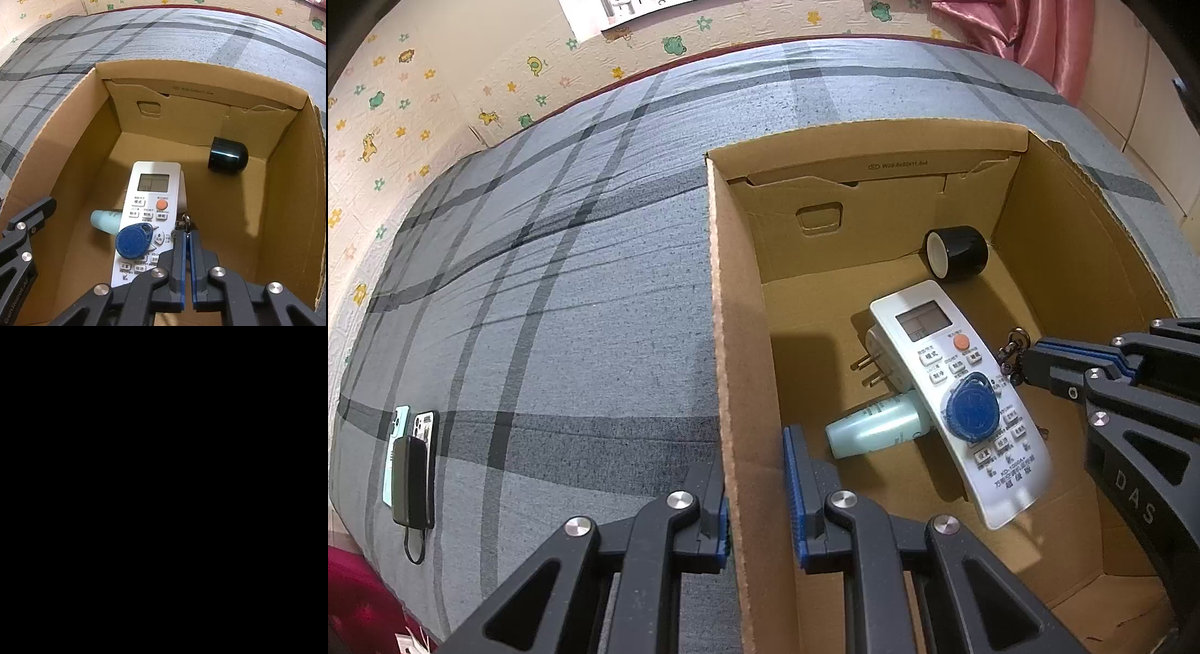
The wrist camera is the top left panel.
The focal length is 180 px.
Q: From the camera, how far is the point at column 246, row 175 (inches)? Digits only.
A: 7.9
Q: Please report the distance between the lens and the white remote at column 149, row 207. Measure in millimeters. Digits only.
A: 150
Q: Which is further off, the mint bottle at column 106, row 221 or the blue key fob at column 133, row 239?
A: mint bottle
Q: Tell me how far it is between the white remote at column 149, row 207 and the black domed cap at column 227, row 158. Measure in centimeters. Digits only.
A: 9.3
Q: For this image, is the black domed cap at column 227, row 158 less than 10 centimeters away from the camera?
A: No
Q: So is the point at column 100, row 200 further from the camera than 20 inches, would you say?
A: No
